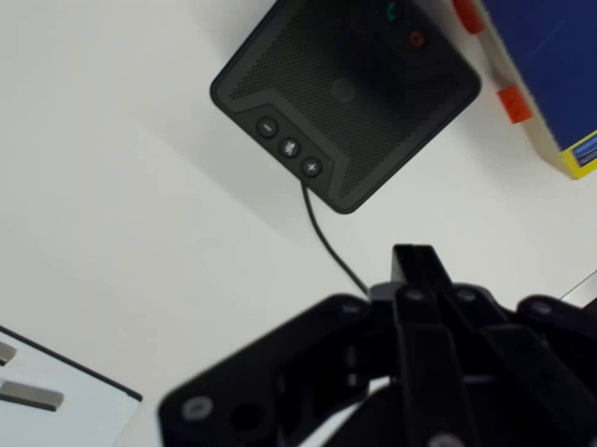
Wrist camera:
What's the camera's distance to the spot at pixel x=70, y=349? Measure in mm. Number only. 460
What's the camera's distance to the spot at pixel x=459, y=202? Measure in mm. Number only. 361
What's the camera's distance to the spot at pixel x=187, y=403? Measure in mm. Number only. 88
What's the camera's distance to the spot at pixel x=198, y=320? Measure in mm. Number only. 436
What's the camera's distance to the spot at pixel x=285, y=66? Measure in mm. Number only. 263
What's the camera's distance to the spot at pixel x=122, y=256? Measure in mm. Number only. 413
